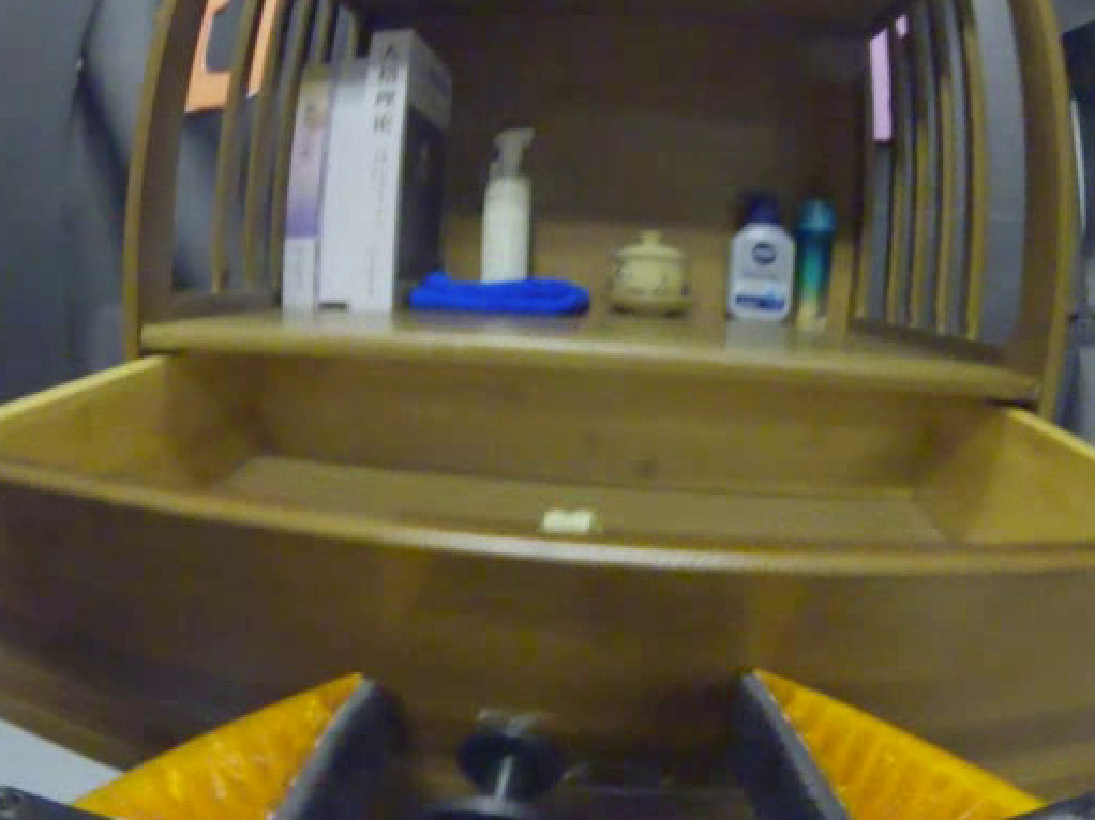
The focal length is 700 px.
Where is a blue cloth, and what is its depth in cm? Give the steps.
Location: (498, 294)
Edges: (410, 295), (590, 305)
Span in pixels = sqrt((590 - 410)**2 + (305 - 295)**2) = 180 px
True span ~ 14.9 cm
Distance from the camera = focal length * true span / span in pixels = 700 * 14.9 / 180 = 57.9 cm
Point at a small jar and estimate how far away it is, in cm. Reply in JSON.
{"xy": [650, 275], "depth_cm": 62.7}
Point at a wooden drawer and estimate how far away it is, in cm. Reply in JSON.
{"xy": [577, 611], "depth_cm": 15.0}
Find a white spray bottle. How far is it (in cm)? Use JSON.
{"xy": [506, 206], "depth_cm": 64.1}
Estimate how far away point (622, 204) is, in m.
0.68
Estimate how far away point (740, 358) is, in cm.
36.5
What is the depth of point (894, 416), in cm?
44.2
